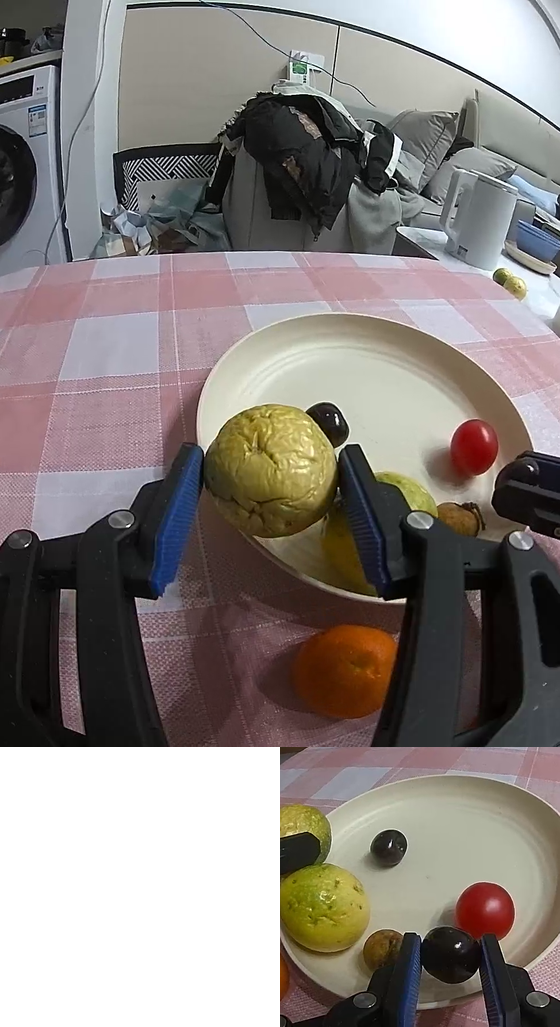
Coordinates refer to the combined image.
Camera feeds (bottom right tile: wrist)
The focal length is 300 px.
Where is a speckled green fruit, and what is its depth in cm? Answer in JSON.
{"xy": [322, 907], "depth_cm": 13.0}
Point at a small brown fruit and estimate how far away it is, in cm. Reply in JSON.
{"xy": [383, 948], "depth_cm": 13.0}
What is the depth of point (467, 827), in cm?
21.7
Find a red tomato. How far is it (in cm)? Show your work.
Pixel: (485, 909)
Opposite edges: (455, 910), (514, 910)
Apparent size = 514 − 455 = 59 px
True size ≈ 2.9 cm
Depth = focal length × true size ÷ apparent size = 300 × 2.9 ÷ 59 = 14.7 cm
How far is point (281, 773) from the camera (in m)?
0.377
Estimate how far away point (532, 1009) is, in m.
0.073
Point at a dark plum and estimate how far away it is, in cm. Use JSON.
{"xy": [450, 954], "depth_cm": 11.1}
